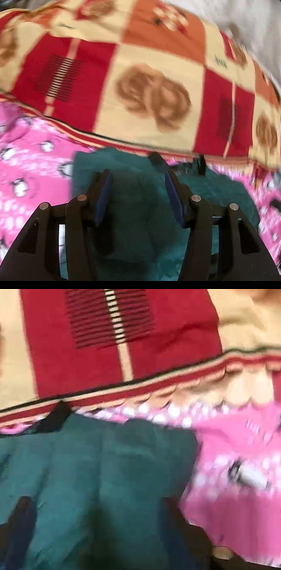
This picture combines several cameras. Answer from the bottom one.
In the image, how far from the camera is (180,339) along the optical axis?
32.2cm

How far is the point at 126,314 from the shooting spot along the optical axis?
1.059 ft

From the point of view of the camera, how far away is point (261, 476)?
280 mm

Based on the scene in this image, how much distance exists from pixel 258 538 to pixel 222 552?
7.01 inches

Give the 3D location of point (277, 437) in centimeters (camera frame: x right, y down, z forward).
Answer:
(18.7, 0.9, 31.5)

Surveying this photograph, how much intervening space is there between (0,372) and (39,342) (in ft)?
0.271

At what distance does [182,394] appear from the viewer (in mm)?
342

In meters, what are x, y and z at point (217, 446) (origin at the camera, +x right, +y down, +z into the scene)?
(0.099, 0.021, 0.323)

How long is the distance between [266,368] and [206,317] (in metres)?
0.103

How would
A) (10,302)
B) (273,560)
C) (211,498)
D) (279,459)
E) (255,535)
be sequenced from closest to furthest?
(273,560), (255,535), (211,498), (279,459), (10,302)

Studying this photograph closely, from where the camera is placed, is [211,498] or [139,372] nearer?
[211,498]

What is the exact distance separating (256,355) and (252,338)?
0.023 metres

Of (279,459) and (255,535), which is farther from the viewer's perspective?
(279,459)

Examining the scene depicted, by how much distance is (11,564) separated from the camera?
0.069 metres

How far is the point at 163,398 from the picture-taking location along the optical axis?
0.348 meters

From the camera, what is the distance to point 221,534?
0.755 ft

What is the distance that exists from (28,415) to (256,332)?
35.3 centimetres

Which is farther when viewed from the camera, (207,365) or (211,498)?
(207,365)

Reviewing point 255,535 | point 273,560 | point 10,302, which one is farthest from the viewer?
point 10,302

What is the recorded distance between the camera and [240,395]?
0.322 meters

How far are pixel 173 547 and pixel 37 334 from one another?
1.151 ft

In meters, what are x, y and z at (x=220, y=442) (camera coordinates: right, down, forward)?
(0.105, 0.017, 0.325)

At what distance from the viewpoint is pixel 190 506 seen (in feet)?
0.868
